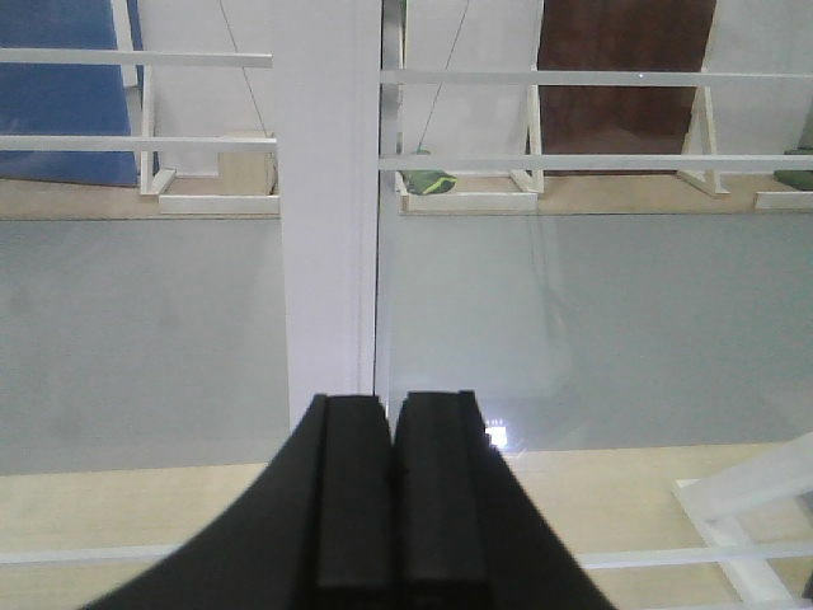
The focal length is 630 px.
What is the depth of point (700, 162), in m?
0.522
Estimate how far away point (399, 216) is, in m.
0.534
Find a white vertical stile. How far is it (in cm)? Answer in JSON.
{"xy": [327, 230], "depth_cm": 51.3}
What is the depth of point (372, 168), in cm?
48.6
